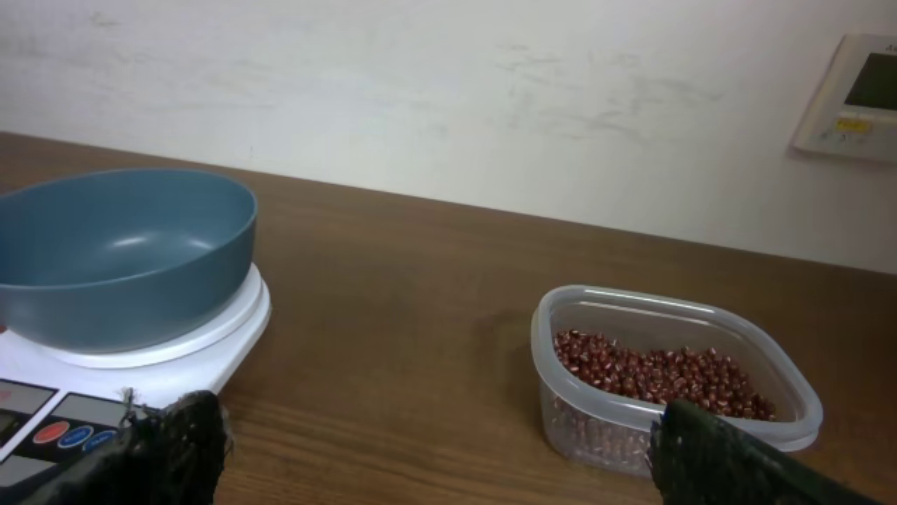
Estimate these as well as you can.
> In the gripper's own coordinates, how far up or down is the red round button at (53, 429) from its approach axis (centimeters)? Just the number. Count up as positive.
-12.1
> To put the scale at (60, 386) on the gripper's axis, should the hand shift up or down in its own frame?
down
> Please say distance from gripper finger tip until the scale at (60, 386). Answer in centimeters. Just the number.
29.1
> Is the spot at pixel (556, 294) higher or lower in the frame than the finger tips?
higher
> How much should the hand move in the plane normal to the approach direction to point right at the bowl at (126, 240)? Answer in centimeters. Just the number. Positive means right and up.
[-25.4, -6.9]
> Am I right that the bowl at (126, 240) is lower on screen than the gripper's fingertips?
no
